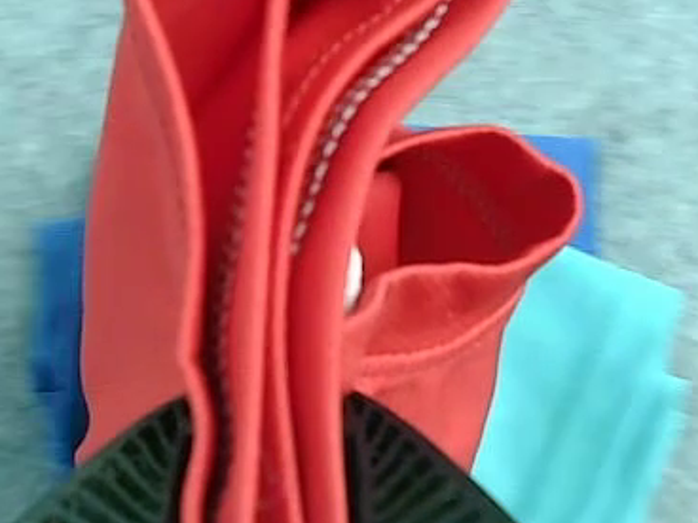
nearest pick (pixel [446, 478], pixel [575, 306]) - Pixel [446, 478]
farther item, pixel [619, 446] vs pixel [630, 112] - Pixel [630, 112]
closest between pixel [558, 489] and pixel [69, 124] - Pixel [558, 489]
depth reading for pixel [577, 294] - 0.263 metres
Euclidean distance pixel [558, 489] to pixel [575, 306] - 0.054 metres
